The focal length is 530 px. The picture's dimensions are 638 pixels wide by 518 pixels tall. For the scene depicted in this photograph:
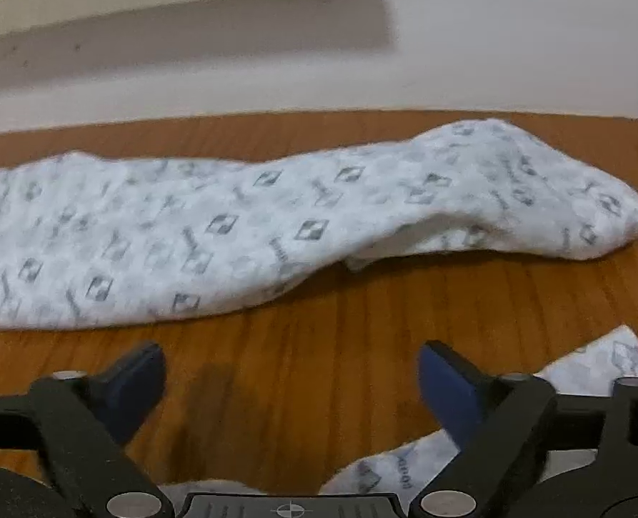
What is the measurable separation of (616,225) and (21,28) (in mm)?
350

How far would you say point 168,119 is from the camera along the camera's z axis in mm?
346

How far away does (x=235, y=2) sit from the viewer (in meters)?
0.301

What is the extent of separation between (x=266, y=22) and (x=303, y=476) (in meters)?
0.264

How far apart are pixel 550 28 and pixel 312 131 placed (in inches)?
6.39

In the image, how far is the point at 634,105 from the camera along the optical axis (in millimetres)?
303

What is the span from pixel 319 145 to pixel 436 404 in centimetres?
20.5

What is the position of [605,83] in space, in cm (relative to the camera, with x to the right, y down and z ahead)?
(18.7, -11.1, 29.9)

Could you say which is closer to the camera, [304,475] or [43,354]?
[304,475]

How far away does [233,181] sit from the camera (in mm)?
239

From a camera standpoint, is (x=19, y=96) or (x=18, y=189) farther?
(x=19, y=96)

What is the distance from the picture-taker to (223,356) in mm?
186

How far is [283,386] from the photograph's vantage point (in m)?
0.175

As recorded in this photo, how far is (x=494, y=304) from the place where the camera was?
197 millimetres

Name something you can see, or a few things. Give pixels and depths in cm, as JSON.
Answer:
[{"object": "wooden table", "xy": [424, 317], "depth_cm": 19.4}]

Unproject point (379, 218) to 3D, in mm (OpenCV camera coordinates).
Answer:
(22, -15, 197)

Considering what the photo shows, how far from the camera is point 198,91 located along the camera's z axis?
339 millimetres
